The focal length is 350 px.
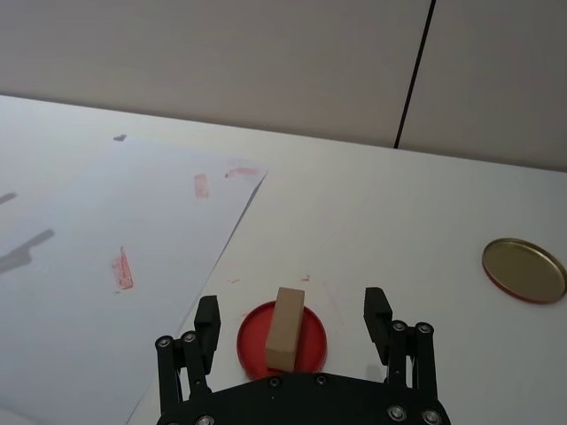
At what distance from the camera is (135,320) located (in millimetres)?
266

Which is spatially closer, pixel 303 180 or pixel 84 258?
pixel 84 258

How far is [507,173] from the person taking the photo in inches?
15.39

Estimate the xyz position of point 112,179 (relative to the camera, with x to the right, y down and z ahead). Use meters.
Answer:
(-0.190, -0.037, 0.387)

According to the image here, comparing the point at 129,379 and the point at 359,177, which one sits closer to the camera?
the point at 129,379

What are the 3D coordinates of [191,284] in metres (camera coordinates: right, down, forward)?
(-0.076, 0.060, 0.291)

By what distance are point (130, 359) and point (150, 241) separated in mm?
113

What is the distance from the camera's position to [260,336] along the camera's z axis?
0.249 metres

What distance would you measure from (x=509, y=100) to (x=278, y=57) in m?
0.249

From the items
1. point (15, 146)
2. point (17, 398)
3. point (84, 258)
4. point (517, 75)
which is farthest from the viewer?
point (15, 146)

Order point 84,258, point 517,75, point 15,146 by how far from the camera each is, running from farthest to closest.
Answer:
1. point 15,146
2. point 517,75
3. point 84,258

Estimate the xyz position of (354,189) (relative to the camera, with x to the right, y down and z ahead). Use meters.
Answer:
(0.078, -0.025, 0.376)

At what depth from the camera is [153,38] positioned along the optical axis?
1.353 ft

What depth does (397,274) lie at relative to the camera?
0.298 metres

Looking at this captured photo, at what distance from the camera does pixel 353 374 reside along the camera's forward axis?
236 millimetres

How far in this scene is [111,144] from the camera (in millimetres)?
433

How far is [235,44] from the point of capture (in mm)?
394

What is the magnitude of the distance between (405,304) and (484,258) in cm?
8.9

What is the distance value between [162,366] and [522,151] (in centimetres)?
42.9

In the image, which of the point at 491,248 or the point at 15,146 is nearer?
the point at 491,248

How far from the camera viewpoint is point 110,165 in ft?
1.327

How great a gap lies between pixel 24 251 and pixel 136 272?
112 mm

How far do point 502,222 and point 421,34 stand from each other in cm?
20.1
